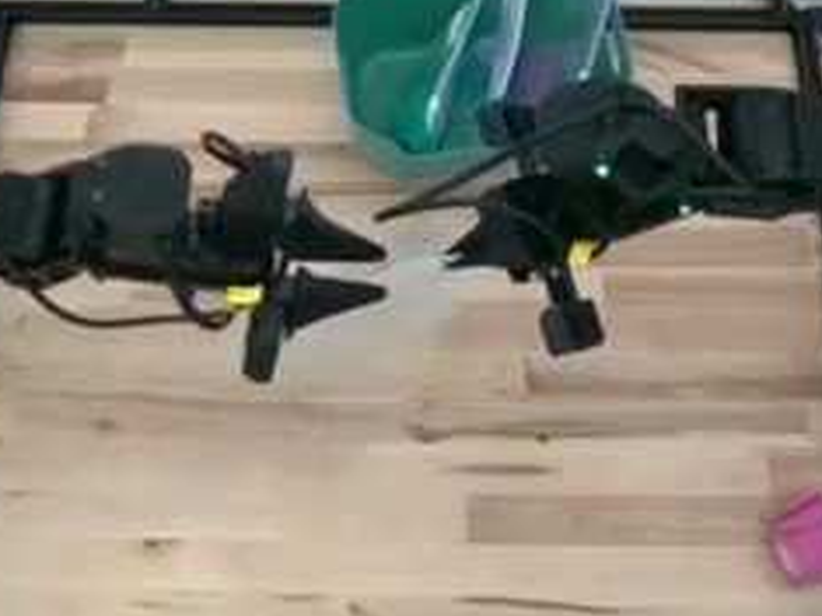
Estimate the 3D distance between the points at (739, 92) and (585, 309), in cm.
18.0
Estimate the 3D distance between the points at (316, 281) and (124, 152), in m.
0.166
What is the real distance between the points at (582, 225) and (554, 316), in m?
0.065
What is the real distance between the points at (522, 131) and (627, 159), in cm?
13.4
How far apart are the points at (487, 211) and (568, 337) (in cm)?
10.3
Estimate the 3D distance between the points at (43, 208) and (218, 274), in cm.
12.9
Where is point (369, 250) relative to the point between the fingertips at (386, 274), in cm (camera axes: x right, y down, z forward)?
-1.3, -1.8, 0.4
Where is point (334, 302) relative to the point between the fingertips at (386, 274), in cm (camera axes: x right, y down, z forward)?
-3.8, 1.8, -2.5
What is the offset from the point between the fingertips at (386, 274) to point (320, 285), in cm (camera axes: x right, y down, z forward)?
-4.7, 0.5, -3.8
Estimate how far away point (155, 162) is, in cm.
72.3
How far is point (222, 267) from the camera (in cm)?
78.8
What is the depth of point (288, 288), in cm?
78.1
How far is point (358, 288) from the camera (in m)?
0.809
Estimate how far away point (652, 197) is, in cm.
71.5
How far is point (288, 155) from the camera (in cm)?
85.0
